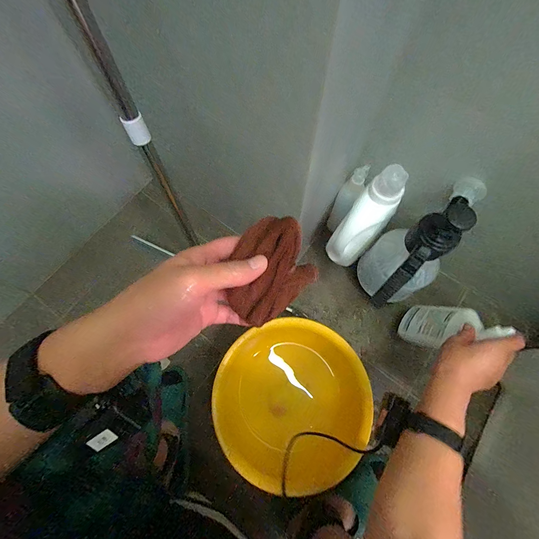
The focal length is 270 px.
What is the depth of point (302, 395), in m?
0.519
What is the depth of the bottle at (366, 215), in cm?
56.5
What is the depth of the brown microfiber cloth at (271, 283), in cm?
24.4
